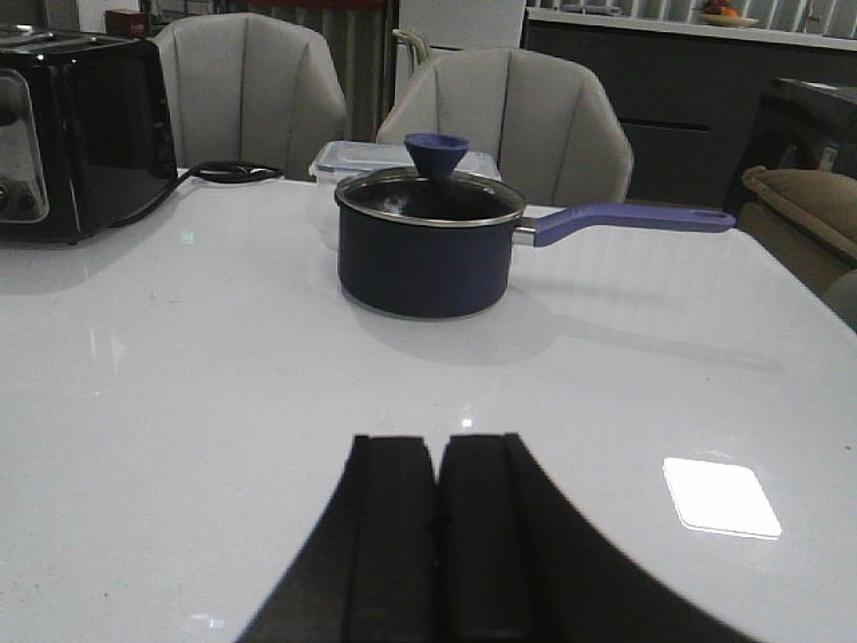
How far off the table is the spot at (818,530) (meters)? ~0.000m
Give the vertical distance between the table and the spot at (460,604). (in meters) ~0.201m
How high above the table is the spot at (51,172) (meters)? ~0.086m
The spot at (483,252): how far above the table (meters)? ~0.063m
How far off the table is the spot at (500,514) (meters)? ~0.200m
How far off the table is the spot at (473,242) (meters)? ~0.075m
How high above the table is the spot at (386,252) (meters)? ~0.059m
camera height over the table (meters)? ~0.266m
